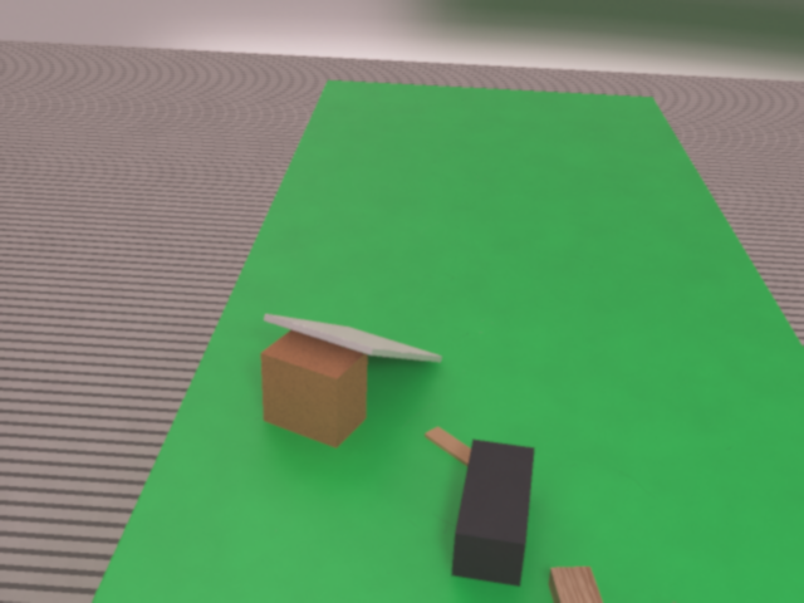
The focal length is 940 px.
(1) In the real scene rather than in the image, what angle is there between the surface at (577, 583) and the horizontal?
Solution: Roughly 0°.
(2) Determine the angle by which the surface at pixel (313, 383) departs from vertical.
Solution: Roughly 0°.
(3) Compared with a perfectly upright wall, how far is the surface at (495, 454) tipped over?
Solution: Roughly 90°.
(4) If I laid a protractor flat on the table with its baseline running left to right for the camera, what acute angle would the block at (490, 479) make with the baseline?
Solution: Roughly 80°.
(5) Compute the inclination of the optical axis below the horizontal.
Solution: Roughly 29°.
